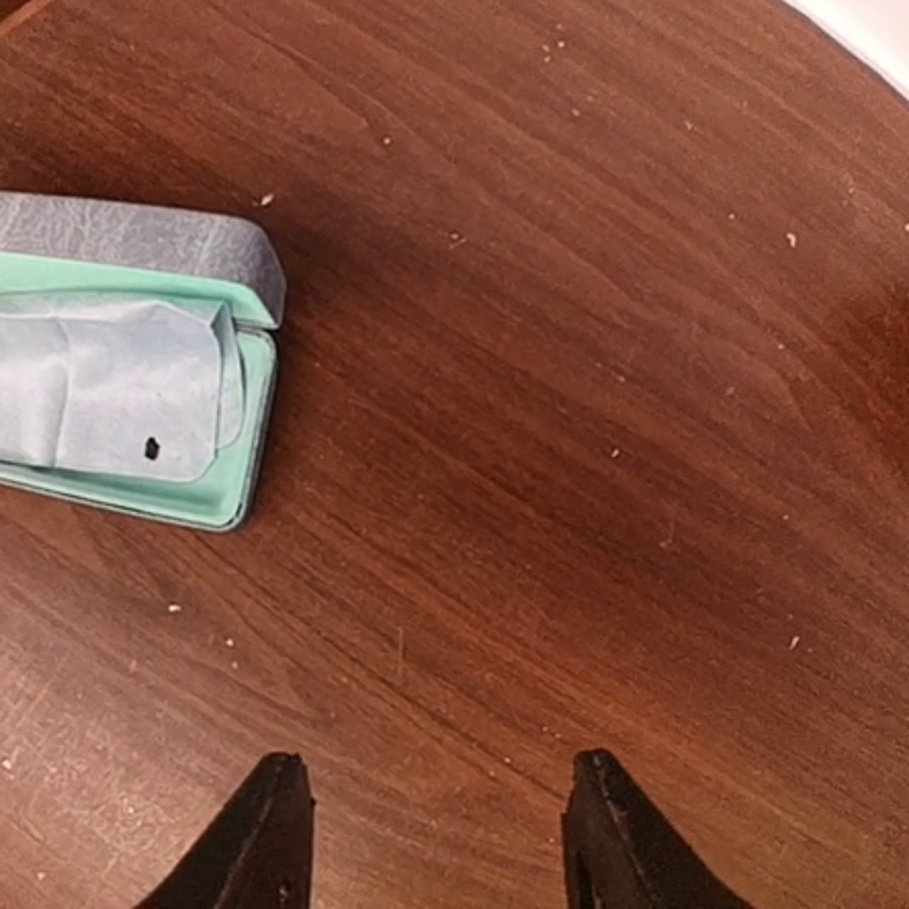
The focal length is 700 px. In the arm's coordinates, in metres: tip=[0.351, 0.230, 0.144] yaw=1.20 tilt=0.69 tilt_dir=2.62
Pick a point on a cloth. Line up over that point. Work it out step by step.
Cloth: pixel (115, 385)
Where the gripper would land: (390, 683)
Gap right in the image: about -0.095 m
Gap up in the image: about 0.098 m
Image right, in the arm's axes = (cos(yaw), sin(yaw)) = (cos(1.20), sin(1.20)) = (0.362, 0.932)
Image up, in the arm's axes = (-sin(yaw), cos(yaw)) = (-0.932, 0.362)
Move = gap right * image right + gap up * image up = -0.095 * (0.362, 0.932) + 0.098 * (-0.932, 0.362) = (-0.126, -0.053) m
Goal = tip + move = (0.351, 0.230) + (-0.126, -0.053) = (0.225, 0.177) m
Distance to move = sqrt((-0.126)^2 + (-0.053)^2) = 0.137 m
Lined up before moving (within 0.02 m)? 0.137 >= 0.02, so no
